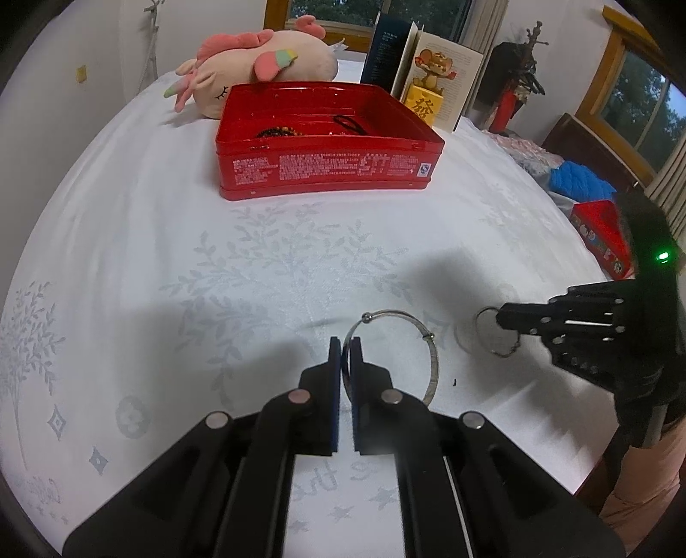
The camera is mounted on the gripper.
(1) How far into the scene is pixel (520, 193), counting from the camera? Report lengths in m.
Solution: Judging by eye, pixel (520, 193) is 0.374 meters from the camera.
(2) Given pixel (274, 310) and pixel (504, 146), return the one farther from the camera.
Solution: Between pixel (504, 146) and pixel (274, 310), the one that lies farther from the camera is pixel (504, 146).
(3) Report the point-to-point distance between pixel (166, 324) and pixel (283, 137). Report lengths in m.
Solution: Measured in 3D, the distance from pixel (166, 324) to pixel (283, 137) is 0.183 meters.
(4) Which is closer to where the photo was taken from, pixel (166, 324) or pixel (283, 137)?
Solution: Looking at pixel (166, 324) and pixel (283, 137), what sits nearer the lens is pixel (166, 324).
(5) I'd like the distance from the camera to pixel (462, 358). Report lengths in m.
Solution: In this image, the depth of pixel (462, 358) is roughly 0.188 meters.
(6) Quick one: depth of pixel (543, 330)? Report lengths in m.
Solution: Relative to the camera, pixel (543, 330) sits at a depth of 0.154 meters.
